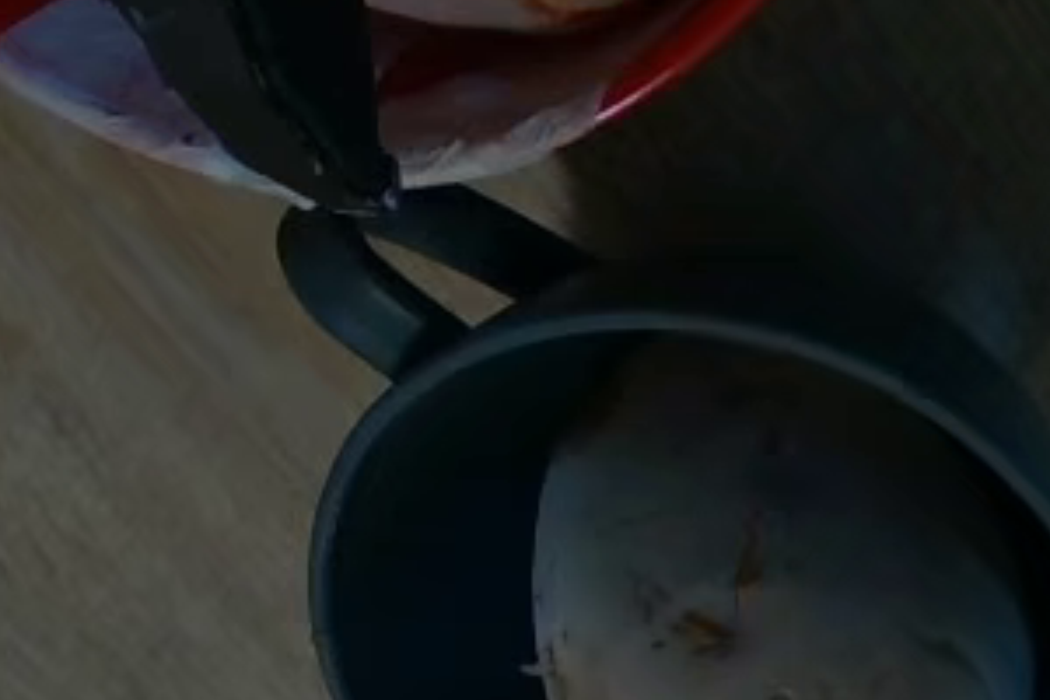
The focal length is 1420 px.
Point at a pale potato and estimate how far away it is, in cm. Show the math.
Pixel: (764, 673)
Edge pixels: (537, 642), (1027, 642)
Apparent span = 1027 − 537 = 490 px
Real span ≈ 6.3 cm
Depth = focal length × real span ÷ apparent span = 1420 × 6.3 ÷ 490 = 18.3 cm
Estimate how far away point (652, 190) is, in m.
0.223
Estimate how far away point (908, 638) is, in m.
0.177
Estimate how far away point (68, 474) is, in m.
0.276
